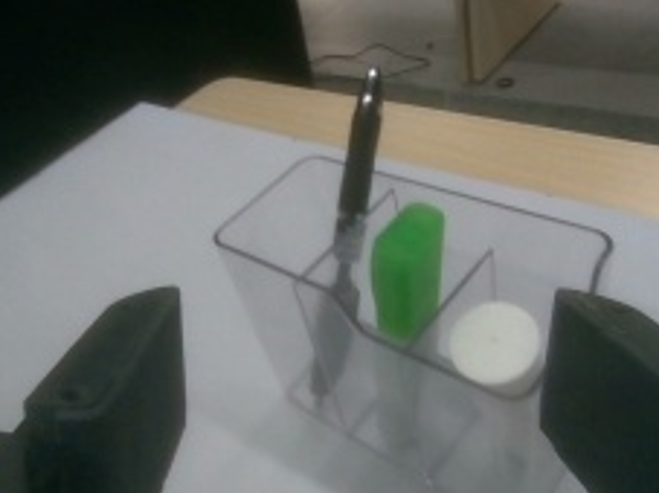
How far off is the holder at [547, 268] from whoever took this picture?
Approximately 217 mm
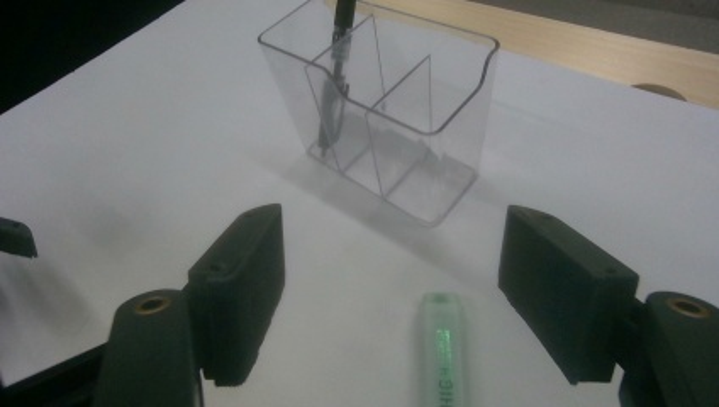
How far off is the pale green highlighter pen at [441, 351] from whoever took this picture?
Approximately 186 mm
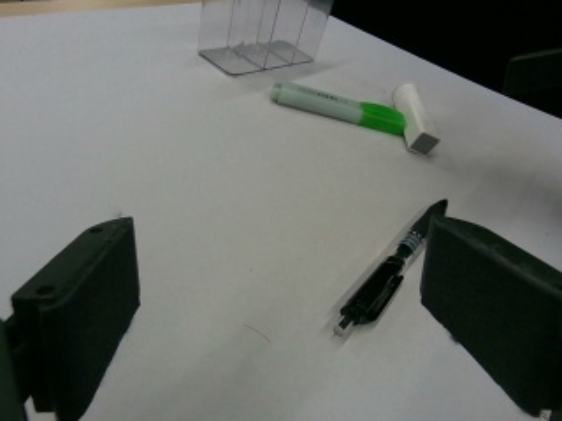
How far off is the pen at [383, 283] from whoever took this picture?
Approximately 208 mm
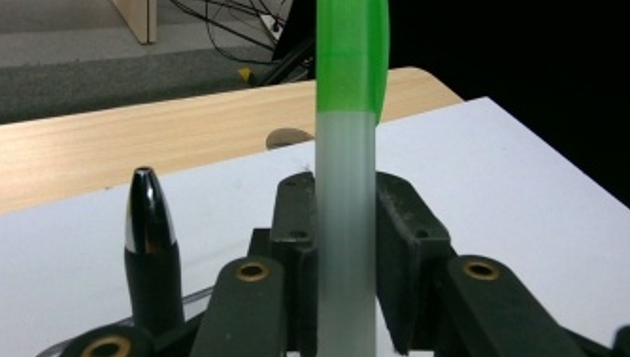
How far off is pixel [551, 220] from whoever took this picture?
Approximately 341 mm
